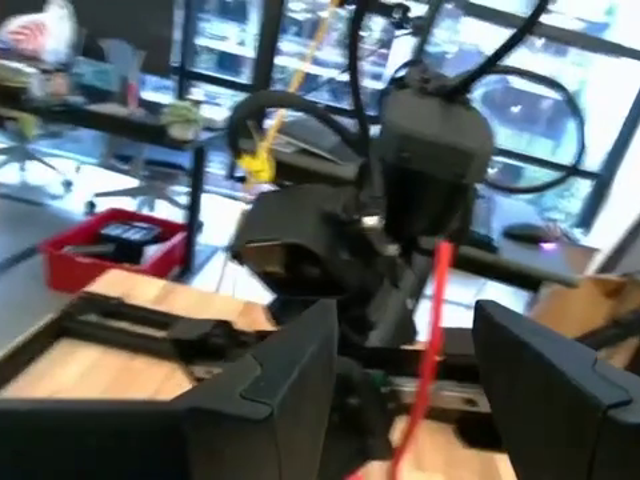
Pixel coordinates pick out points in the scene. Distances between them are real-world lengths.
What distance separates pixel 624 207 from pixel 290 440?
3.487 m

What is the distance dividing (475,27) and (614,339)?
9.762 feet

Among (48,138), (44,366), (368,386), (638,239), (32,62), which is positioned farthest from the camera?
(48,138)

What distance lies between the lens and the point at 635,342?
0.507 metres

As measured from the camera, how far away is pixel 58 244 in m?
1.973

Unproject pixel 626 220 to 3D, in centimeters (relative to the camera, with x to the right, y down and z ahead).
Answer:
(212.3, -13.5, 280.3)

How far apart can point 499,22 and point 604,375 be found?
3392 mm

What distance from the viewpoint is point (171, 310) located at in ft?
2.158

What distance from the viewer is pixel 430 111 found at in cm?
20.5

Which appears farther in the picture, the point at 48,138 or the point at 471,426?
the point at 48,138

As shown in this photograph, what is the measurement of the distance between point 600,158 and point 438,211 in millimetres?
3421

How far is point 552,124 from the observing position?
9.856 ft

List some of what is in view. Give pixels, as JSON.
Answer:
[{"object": "red strand", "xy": [435, 332]}]

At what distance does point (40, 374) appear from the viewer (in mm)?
513

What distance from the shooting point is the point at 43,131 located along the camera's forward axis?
2.963 m

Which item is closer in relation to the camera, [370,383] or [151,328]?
[370,383]

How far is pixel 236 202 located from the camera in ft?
10.770

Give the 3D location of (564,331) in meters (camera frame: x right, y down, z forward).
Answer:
(0.734, 0.274, 1.227)
